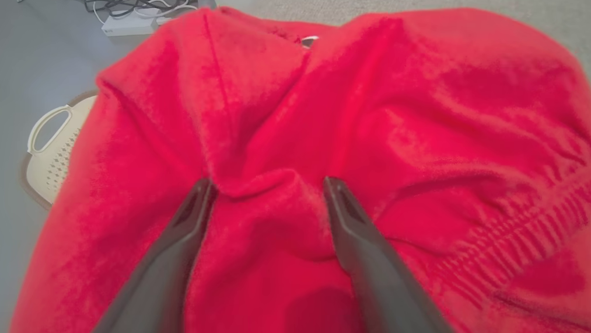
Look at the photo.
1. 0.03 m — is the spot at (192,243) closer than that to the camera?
No.
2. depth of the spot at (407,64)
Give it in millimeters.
99 mm.
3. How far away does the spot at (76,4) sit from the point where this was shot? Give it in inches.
42.8 in.
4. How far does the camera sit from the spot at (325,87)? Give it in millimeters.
99 mm.
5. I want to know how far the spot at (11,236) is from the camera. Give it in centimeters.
56.8 cm.
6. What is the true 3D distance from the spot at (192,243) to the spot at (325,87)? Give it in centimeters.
6.6 cm.
